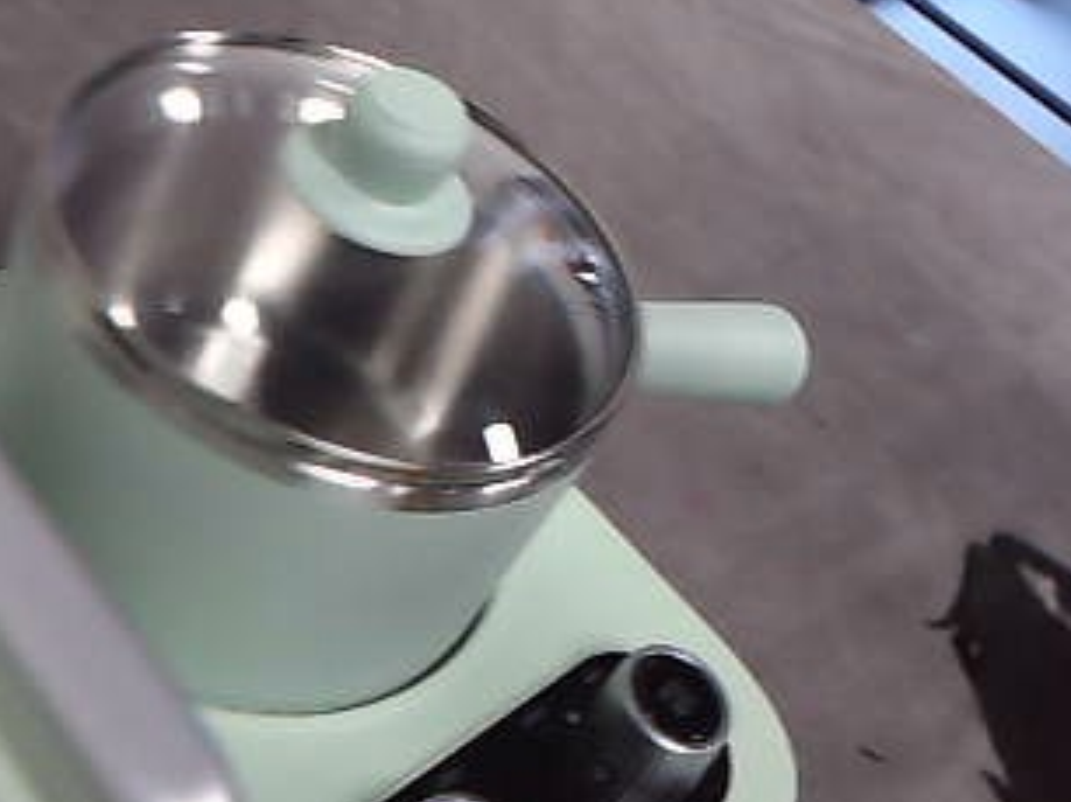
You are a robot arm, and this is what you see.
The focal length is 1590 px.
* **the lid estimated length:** 6 inches
